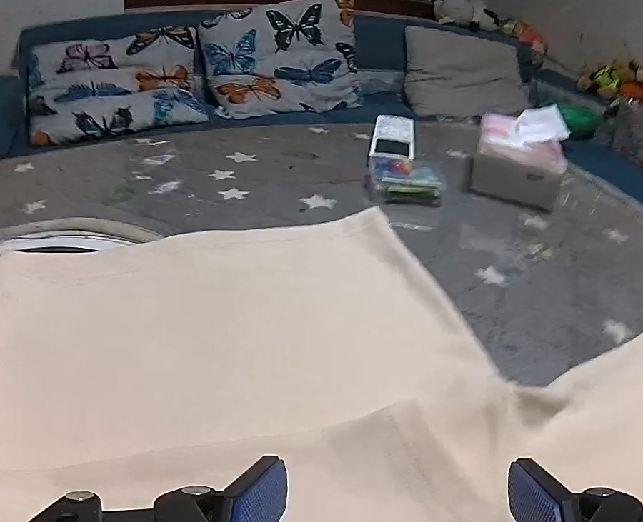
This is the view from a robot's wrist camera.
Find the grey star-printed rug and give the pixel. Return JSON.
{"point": [267, 180]}

